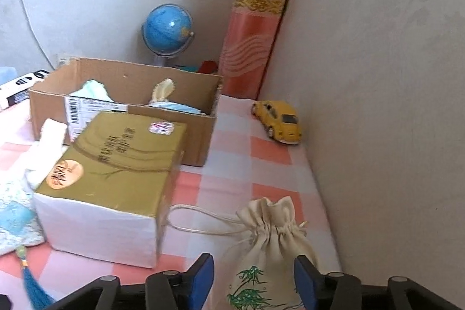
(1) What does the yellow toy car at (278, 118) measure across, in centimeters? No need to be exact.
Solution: 5 centimeters
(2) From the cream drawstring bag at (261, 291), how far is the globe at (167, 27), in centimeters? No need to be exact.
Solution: It comes to 107 centimeters.
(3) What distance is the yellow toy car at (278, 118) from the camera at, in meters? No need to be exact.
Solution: I'd say 0.40 meters.
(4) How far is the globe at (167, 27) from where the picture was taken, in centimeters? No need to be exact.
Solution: The depth is 90 centimeters.
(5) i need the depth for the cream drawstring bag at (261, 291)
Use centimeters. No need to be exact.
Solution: That's 13 centimeters.
